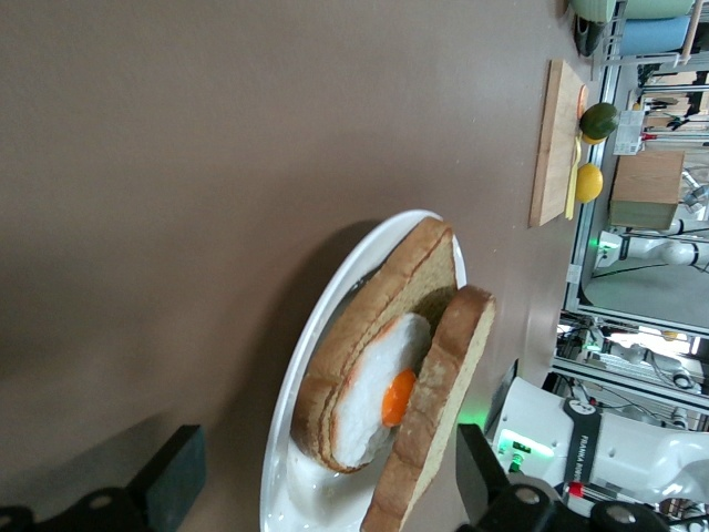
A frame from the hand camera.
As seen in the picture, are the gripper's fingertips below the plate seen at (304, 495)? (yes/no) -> No.
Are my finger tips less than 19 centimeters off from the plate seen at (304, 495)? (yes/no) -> Yes.
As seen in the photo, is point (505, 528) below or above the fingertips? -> Below.
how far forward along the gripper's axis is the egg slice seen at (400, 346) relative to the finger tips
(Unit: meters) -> 0.071 meters.
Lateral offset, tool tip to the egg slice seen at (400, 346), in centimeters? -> Right by 3.3 centimeters.
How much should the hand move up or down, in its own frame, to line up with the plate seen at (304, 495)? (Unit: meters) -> Down by 0.065 meters.
